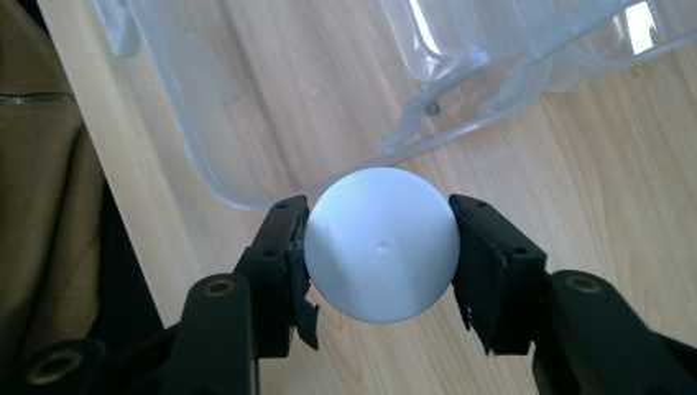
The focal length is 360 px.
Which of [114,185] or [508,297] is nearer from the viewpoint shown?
[508,297]

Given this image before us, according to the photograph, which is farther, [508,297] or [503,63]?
[503,63]

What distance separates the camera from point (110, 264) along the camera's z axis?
0.321 meters

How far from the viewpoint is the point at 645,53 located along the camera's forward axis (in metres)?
0.288

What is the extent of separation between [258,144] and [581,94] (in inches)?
10.18

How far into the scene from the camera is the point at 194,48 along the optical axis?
0.892 feet

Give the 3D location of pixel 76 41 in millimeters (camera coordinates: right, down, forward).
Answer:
(-206, -119, 269)

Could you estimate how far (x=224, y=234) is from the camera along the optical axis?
266 mm

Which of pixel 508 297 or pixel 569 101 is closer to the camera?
pixel 508 297

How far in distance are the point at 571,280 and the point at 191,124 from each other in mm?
267

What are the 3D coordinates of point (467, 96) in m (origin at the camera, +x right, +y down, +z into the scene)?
(0.095, -0.080, 0.280)

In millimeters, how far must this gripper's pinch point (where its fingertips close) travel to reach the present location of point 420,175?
171

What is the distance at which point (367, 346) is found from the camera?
267mm

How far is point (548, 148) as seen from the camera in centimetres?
28.1

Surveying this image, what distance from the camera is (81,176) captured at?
30.6cm

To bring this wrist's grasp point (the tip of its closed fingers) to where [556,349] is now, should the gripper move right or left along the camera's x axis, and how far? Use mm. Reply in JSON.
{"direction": "right", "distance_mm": 28}

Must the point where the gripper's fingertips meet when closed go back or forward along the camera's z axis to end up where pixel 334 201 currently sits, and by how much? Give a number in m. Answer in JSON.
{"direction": "back", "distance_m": 0.022}

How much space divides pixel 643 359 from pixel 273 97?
263 mm

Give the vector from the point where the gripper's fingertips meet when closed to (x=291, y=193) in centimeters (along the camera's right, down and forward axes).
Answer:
(-5.1, -1.2, 15.7)

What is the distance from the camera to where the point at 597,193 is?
281mm

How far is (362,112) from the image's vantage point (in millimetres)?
275

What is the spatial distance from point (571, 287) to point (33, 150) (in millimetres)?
373

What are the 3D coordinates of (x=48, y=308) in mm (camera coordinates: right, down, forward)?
(-254, 93, 301)

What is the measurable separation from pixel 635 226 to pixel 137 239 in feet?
1.262

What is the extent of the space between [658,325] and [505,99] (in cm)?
21.4
